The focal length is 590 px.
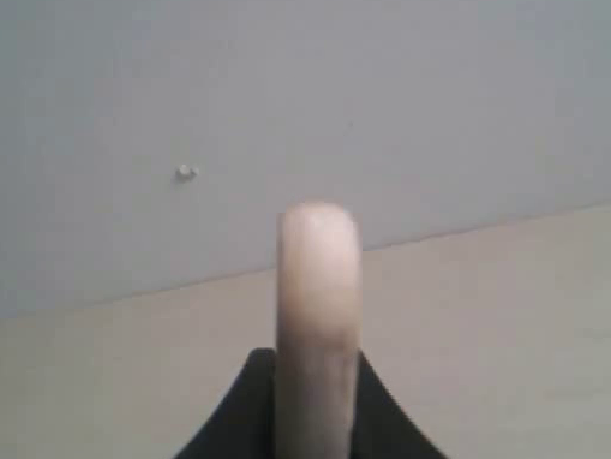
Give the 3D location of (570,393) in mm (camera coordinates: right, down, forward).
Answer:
(154, 95, 348)

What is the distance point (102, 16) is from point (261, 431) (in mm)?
498

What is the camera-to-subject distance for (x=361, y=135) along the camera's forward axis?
506mm

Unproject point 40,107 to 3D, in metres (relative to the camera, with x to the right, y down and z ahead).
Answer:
(-0.254, -0.117, 0.571)

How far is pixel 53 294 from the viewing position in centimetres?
70.9

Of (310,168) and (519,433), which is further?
(310,168)

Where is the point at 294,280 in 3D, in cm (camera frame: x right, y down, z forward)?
(-0.1, 0.7, 8.0)

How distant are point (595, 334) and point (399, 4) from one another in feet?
0.88

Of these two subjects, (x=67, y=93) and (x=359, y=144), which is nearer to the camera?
(x=359, y=144)

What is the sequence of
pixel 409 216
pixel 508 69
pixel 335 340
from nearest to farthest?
pixel 335 340
pixel 508 69
pixel 409 216

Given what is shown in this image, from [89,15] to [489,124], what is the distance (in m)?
0.35

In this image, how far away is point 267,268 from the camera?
609 mm

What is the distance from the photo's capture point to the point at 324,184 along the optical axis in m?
0.54

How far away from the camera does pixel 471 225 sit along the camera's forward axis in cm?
52.8

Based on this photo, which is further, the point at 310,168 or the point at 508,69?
the point at 310,168

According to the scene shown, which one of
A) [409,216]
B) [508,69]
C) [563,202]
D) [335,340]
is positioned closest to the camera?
[335,340]

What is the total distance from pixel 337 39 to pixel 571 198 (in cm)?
23.2

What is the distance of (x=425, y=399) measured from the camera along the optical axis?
0.38 meters

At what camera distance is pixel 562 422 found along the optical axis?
13.13 inches

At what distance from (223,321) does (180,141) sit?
0.17 meters

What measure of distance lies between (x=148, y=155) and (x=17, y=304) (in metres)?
0.31

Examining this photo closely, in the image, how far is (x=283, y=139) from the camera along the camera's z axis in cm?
52.7

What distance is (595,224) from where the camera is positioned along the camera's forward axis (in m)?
0.47
